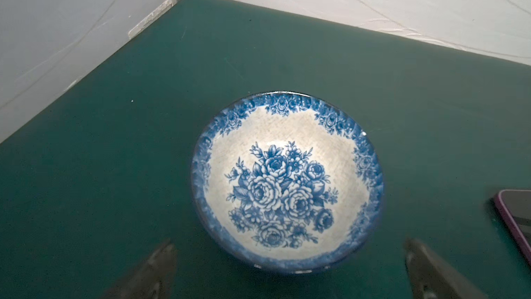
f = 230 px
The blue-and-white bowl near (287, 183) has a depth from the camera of 18.5cm.
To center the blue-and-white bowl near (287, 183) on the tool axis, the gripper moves 0.2cm to the left and 3.6cm down.
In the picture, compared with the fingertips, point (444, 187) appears higher.
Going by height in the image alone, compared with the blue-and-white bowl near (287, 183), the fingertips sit lower.
